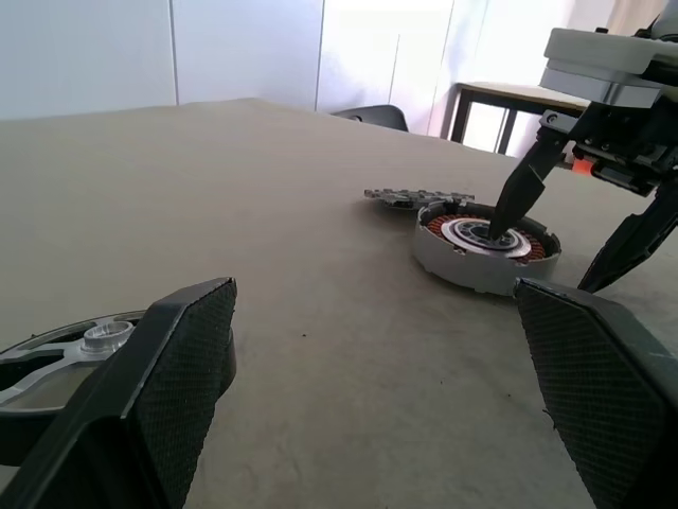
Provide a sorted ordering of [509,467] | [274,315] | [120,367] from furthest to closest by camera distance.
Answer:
[274,315], [509,467], [120,367]

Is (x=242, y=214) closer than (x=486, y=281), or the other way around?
(x=486, y=281)

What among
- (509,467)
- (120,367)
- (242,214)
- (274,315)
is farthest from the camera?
(242,214)

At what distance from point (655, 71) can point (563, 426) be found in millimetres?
174

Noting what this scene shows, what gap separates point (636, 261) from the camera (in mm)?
213

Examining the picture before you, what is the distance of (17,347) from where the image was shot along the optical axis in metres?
0.142

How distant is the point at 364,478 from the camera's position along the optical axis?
0.134 m

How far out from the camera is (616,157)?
22.2 cm

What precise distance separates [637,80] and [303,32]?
840 mm

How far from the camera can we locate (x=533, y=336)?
0.095 m

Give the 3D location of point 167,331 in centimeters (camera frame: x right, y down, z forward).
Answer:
(-2.8, 1.2, 6.9)

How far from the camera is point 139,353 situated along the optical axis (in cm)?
6.4

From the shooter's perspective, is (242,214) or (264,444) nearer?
(264,444)

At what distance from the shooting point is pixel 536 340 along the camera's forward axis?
0.093 metres

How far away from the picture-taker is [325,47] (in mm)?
939

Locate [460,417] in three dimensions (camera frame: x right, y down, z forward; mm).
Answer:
(48, 61, 160)

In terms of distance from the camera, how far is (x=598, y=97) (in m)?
0.185

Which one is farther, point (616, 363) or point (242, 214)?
point (242, 214)

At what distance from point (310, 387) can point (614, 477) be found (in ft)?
0.384

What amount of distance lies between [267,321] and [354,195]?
206 millimetres

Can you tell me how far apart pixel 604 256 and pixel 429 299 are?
9.6 cm

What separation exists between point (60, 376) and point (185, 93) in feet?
2.338

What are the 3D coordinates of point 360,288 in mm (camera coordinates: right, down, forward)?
(14, 17, 237)
